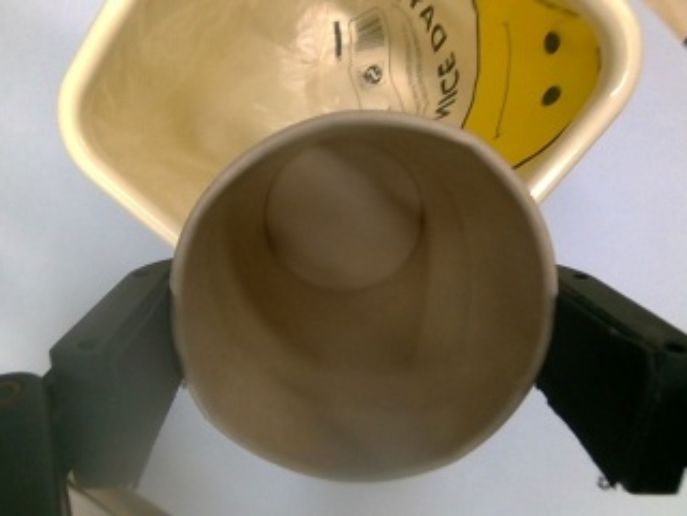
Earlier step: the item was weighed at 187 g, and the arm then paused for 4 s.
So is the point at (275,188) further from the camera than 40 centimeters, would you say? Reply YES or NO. NO.
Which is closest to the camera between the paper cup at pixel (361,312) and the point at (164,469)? The paper cup at pixel (361,312).
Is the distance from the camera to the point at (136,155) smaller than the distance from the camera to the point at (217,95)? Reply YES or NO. YES.
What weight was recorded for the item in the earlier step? 187 g
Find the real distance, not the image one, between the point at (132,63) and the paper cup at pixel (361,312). 13.3 centimeters.
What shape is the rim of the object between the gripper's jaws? Round
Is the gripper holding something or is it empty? Holding something
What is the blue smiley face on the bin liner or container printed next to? The smiley face is yellow, not blue, and it is next to some printed lettering.
